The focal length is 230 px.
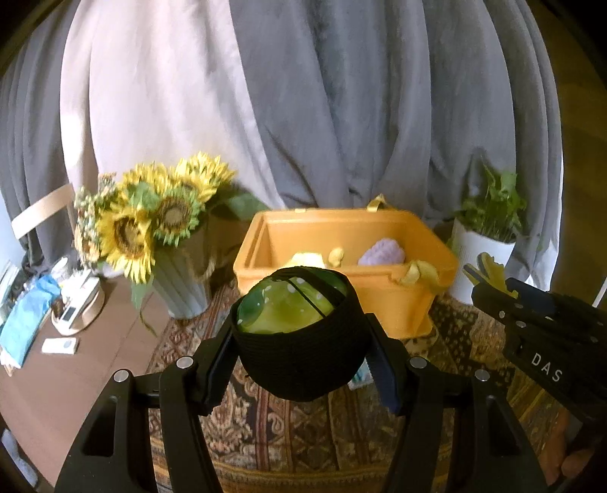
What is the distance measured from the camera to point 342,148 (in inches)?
15.15

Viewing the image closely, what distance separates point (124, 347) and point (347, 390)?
386mm

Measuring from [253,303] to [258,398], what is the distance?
24.3cm

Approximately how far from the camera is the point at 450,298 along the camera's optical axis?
40.0 cm

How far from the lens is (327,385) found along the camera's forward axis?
0.08m

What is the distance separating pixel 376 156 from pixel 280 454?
0.49 m

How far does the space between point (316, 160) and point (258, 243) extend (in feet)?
0.59

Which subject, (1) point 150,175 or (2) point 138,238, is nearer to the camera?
(2) point 138,238

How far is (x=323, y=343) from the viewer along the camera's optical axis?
0.07 m

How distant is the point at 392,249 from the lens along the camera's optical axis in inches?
15.54

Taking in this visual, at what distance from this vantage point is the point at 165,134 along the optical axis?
0.35 metres

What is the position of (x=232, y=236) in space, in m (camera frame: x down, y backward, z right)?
(-0.047, -0.498, -0.151)

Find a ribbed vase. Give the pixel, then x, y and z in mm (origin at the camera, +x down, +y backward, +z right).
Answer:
(182, 288), at (49, -339, -191)

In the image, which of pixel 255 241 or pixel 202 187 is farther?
pixel 255 241

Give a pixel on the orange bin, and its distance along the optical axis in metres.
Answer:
[383,303], 0.296 metres

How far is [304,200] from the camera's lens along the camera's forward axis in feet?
1.66

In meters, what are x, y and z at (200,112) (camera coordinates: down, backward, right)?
(-0.253, -0.323, -0.176)

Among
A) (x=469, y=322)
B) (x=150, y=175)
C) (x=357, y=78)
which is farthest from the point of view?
(x=469, y=322)

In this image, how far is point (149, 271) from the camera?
226 millimetres

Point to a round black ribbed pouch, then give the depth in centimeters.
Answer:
(303, 368), 7.5 centimeters
